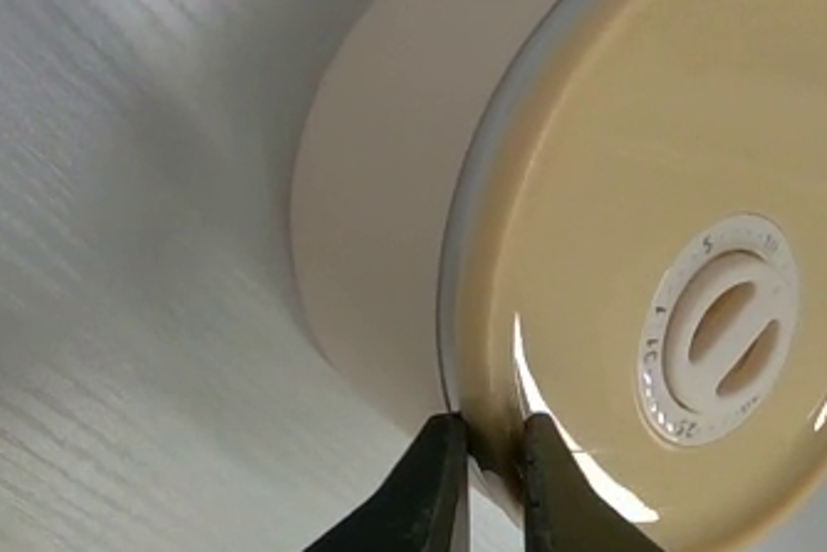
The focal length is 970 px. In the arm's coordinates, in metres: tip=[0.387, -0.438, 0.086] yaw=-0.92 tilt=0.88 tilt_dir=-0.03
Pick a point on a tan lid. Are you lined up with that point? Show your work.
Tan lid: at (731, 97)
Where the gripper would land, going straight down: (351, 370)
Gap right in the picture ≈ 0.038 m
Gap up in the picture ≈ 0.050 m
Picture right, in the arm's axes = (cos(yaw), sin(yaw)) = (cos(-0.92), sin(-0.92)) = (0.606, -0.796)
Picture up, in the arm's axes = (-sin(yaw), cos(yaw)) = (0.796, 0.606)
Move = gap right * picture right + gap up * picture up = 0.038 * (0.606, -0.796) + 0.050 * (0.796, 0.606) = (0.063, 0.000) m
Goal = tip + move = (0.387, -0.438) + (0.063, 0.000) = (0.450, -0.438) m
Length of the move = sqrt(0.063^2 + 0.000^2) = 0.063 m
Lined up (within 0.02 m)? 0.063 >= 0.02, so no
